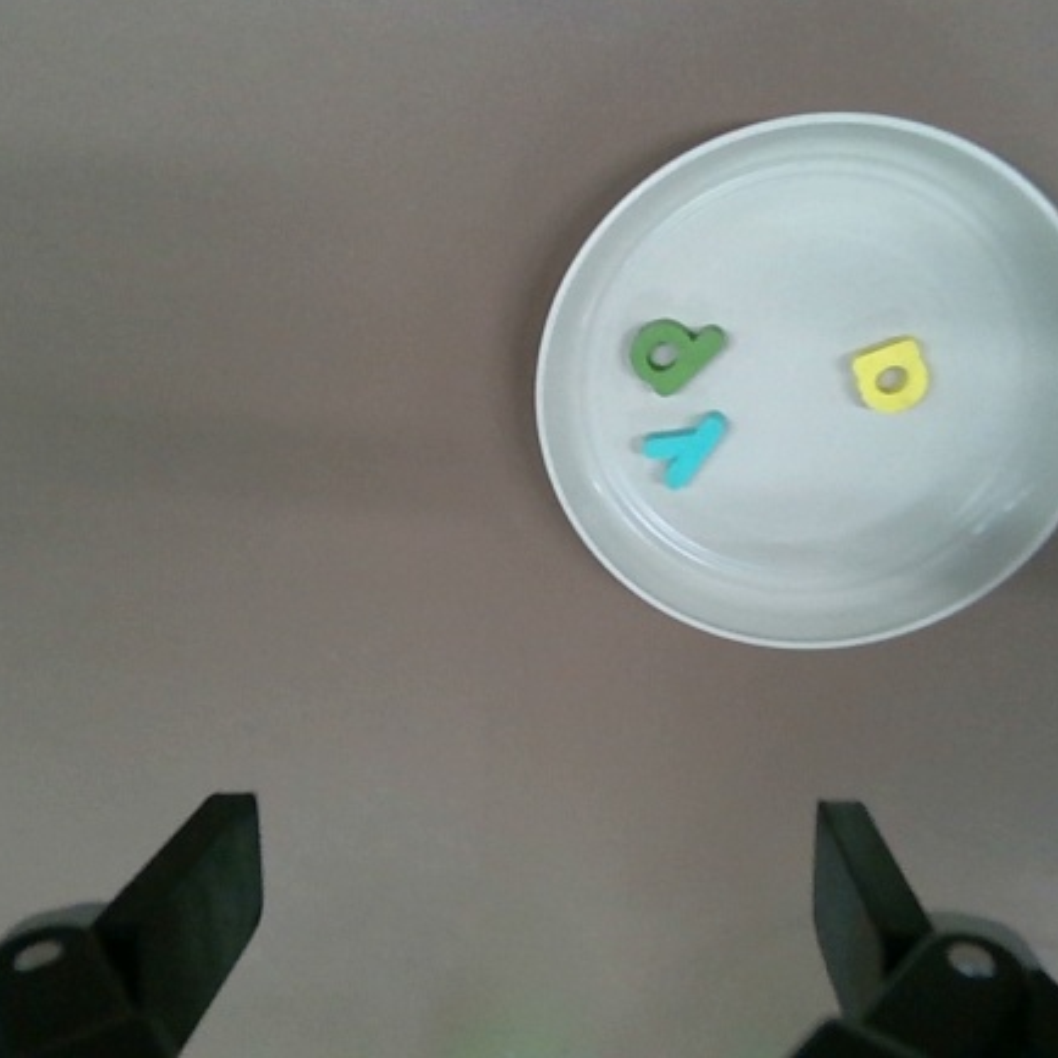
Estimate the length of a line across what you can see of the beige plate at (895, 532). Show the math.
Actual size ≈ 19.9 cm
Opposite edges: (823, 115), (823, 647)
Size in the image = 647 − 115 = 532 px
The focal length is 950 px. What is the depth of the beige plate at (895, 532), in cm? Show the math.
Depth = focal length × actual size ÷ size in the image = 950 × 19.9 ÷ 532 = 35.5 cm
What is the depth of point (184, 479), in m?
0.394
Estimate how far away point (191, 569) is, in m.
0.413
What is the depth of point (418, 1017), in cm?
52.2
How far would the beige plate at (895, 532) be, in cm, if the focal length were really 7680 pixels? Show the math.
Depth = focal length × actual size ÷ size in the image = 7680 × 19.9 ÷ 532 = 287.3 cm
